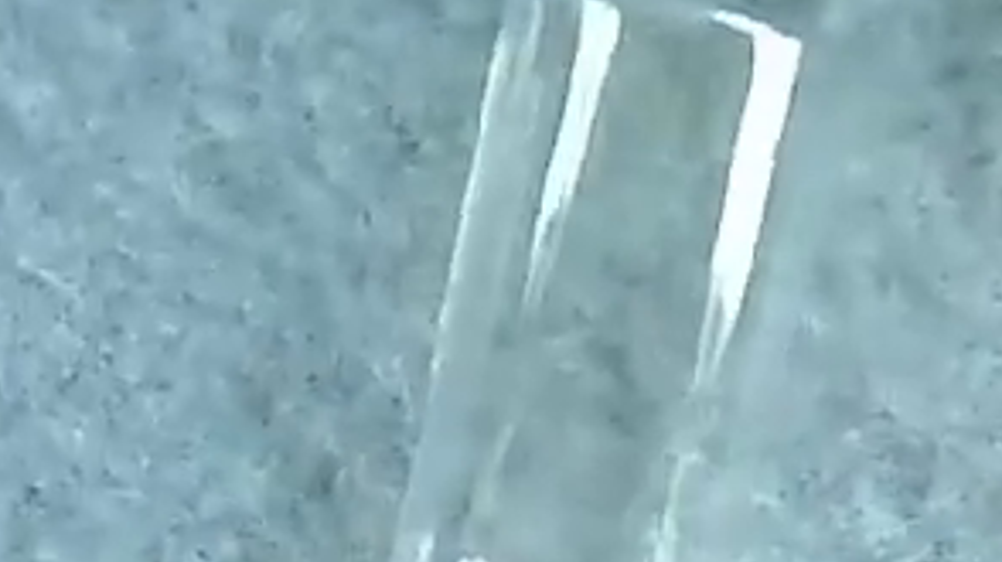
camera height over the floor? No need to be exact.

Approx. 203 millimeters

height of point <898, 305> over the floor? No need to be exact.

Approx. 0 millimeters

